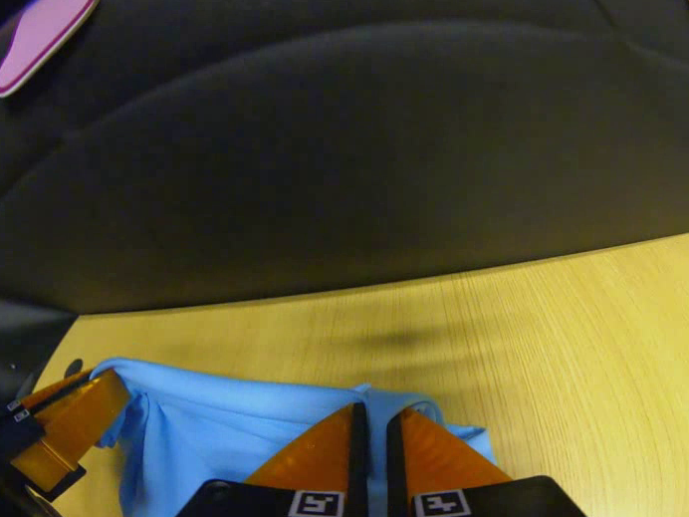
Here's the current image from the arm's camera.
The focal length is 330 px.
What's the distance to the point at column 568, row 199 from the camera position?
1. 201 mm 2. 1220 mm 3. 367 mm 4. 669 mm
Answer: 1
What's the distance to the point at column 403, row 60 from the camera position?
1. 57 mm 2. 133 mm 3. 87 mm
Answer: 2
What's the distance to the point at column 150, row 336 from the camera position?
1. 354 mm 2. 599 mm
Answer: 1
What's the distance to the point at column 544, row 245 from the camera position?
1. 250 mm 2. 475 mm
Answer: 1
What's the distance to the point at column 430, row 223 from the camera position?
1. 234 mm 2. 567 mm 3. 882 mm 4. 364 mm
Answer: 1
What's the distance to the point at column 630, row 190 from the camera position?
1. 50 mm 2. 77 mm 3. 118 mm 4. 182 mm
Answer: 4
